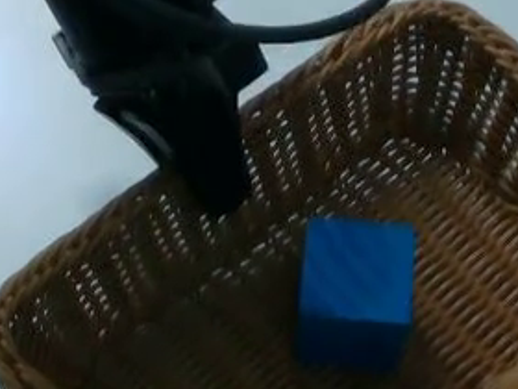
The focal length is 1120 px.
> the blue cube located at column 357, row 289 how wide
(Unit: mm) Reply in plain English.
Something like 50 mm.
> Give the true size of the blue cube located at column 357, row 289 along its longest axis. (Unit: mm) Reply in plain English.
Maybe 71 mm.
